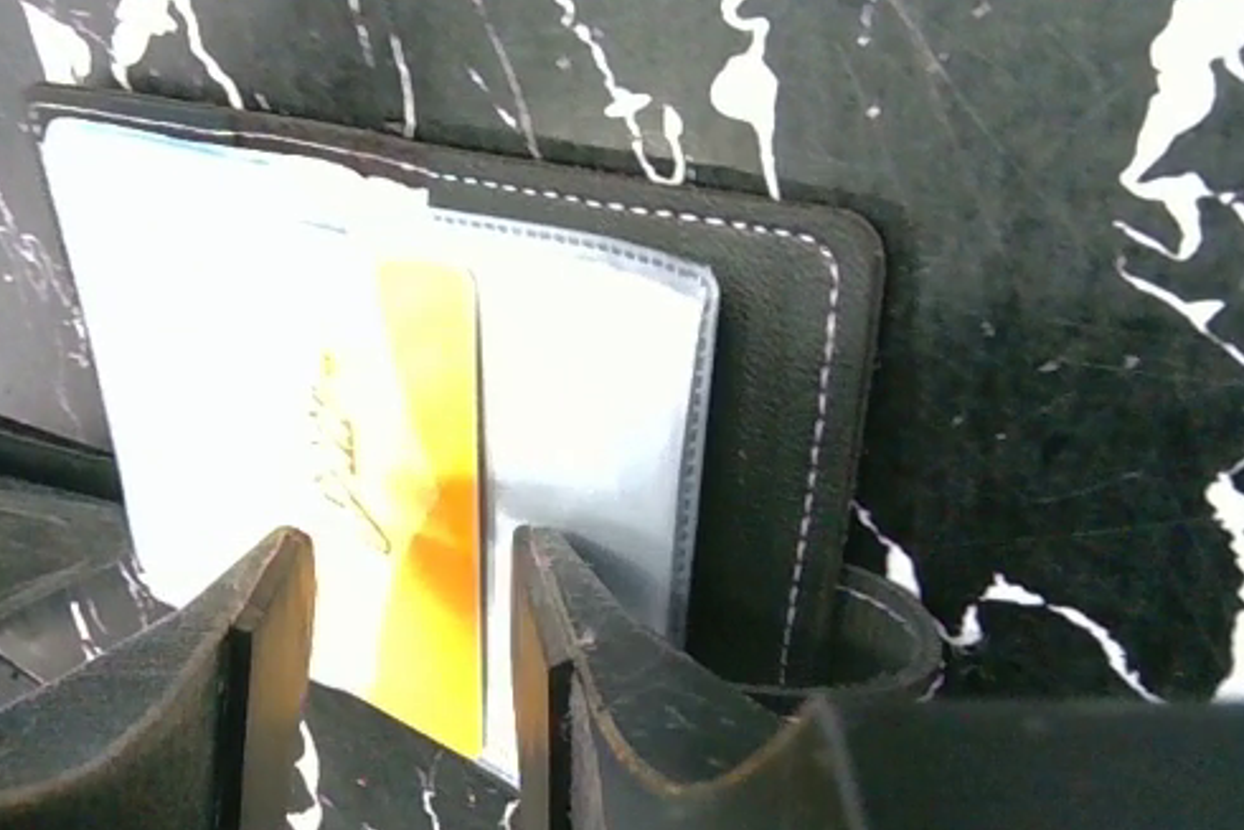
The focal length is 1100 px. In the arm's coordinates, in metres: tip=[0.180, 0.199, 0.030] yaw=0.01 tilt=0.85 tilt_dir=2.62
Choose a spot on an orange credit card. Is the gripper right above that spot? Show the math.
Orange credit card: at (397, 534)
Spot straight below the gripper: (464, 516)
Offset right in the image ≈ -0.014 m
Offset up in the image ≈ -0.009 m
Image right, in the arm's axes = (cos(yaw), sin(yaw)) = (cos(0.01), sin(0.01)) = (1.000, 0.010)
Image up, in the arm's axes = (-sin(yaw), cos(yaw)) = (-0.010, 1.000)
Move = offset right × image right + offset up × image up = -0.014 × (1.000, 0.010) + (-0.009) × (-0.010, 1.000) = (-0.014, -0.009) m
New position = tip + move = (0.180, 0.199) + (-0.014, -0.009) = (0.166, 0.190) m
Distance to move = √((-0.014)² + (-0.009)²) = 0.017 m
Lined up (within 0.02 m)? 0.017 < 0.02, so yes
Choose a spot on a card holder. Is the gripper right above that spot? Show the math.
Card holder: at (795, 255)
Spot straight below the gripper: (464, 516)
Offset right in the image ≈ 0.039 m
Offset up in the image ≈ 0.048 m
Image right, in the arm's axes = (cos(yaw), sin(yaw)) = (cos(0.01), sin(0.01)) = (1.000, 0.010)
Image up, in the arm's axes = (-sin(yaw), cos(yaw)) = (-0.010, 1.000)
Move = offset right × image right + offset up × image up = 0.039 × (1.000, 0.010) + 0.048 × (-0.010, 1.000) = (0.039, 0.048) m
New position = tip + move = (0.180, 0.199) + (0.039, 0.048) = (0.219, 0.247) m
Distance to move = √(0.039² + 0.048²) = 0.062 m
Lined up (within 0.02 m)? 0.062 ≥ 0.02, so no
